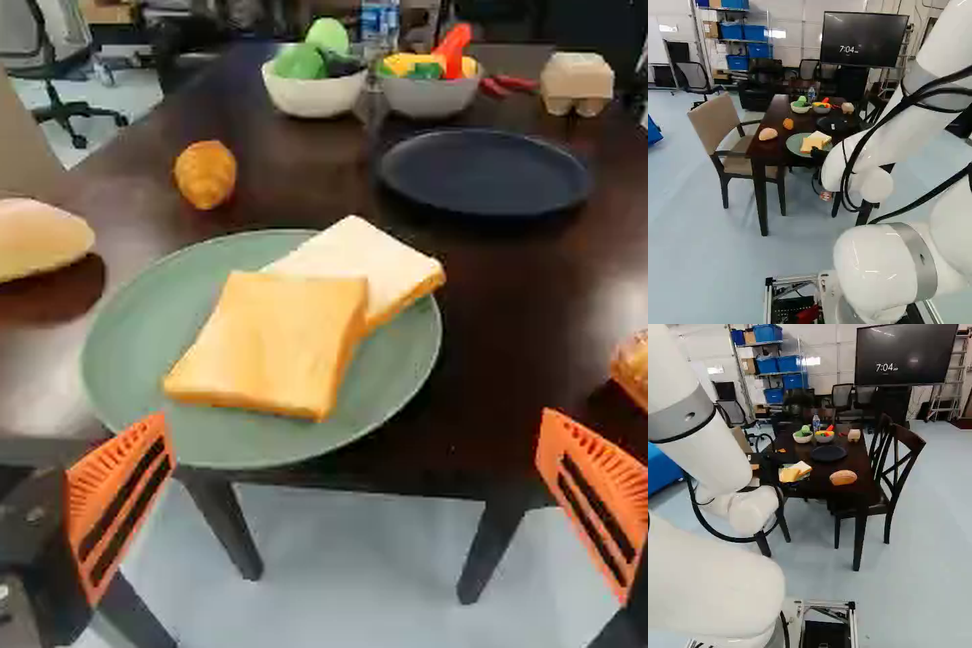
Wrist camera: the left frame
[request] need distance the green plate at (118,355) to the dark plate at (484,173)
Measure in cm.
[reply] 45.0 cm.
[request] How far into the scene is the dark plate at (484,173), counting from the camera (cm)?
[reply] 55.2 cm.
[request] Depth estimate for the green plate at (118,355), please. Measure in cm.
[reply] 32.2 cm.
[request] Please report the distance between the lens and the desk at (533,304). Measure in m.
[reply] 0.366 m.
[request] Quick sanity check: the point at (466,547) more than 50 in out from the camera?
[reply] No.
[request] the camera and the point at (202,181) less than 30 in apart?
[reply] Yes.
